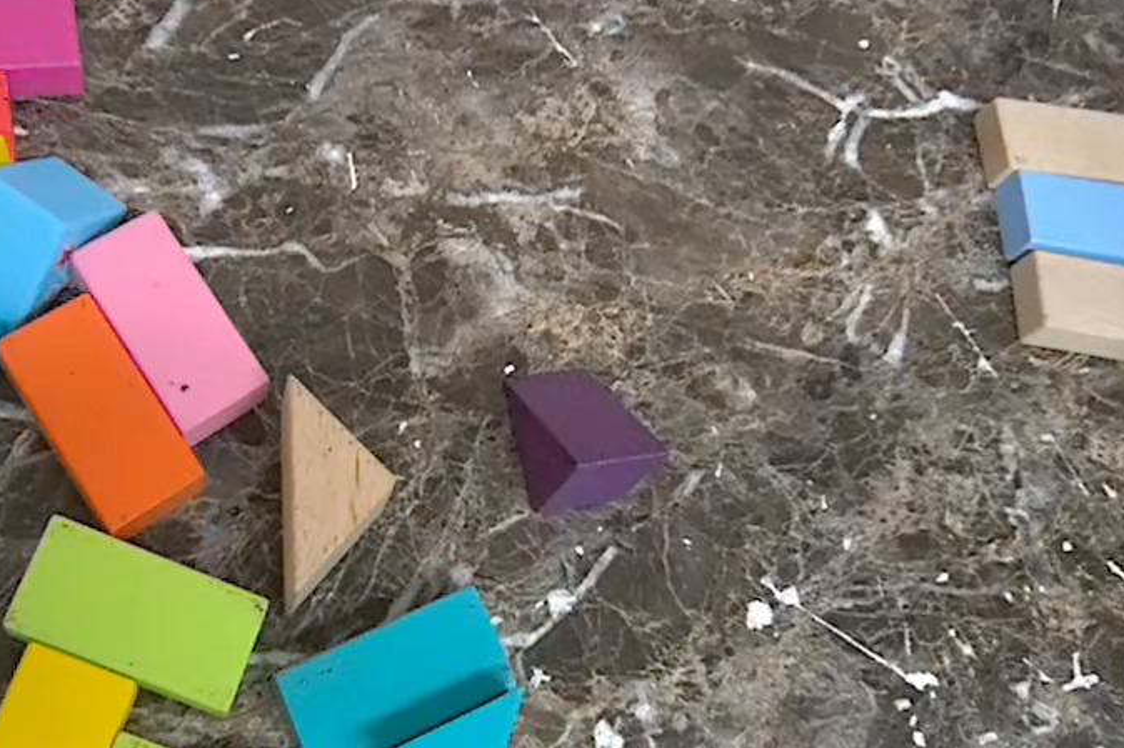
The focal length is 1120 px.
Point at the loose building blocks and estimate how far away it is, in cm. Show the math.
Location: (134, 615)
Edges: (27, 572), (248, 661)
Apparent size = √((248 − 27)² + (661 − 572)²) = 238 px
True size ≈ 6.0 cm
Depth = focal length × true size / apparent size = 1120 × 6.0 / 238 = 28.2 cm
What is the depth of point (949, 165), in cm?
42.3
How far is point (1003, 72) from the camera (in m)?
0.446
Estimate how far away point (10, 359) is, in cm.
30.3
